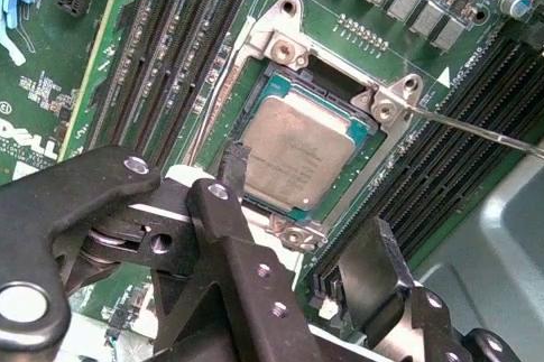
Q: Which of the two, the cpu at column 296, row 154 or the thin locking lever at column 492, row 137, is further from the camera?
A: the cpu
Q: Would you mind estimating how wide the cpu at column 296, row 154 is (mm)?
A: 44 millimeters
